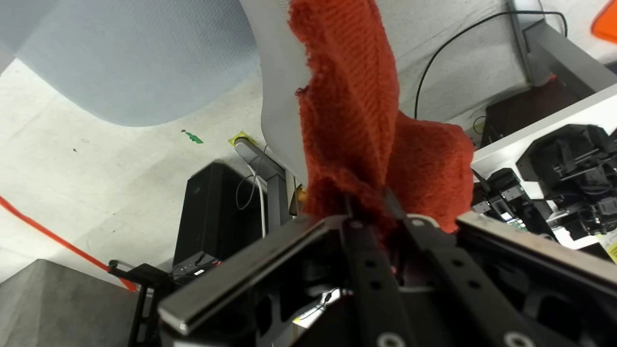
Prompt: Depth to the spot at (x=281, y=214), please. Give it in millimetres.
Response: 1276 mm

Prompt: How far is the spot at (x=515, y=108) from where the picture was taken? Give it in millimetres.
Response: 1299 mm

Prompt: Camera-to-orange towel at (x=352, y=96) range? Give it in millimetres.
Response: 148 mm

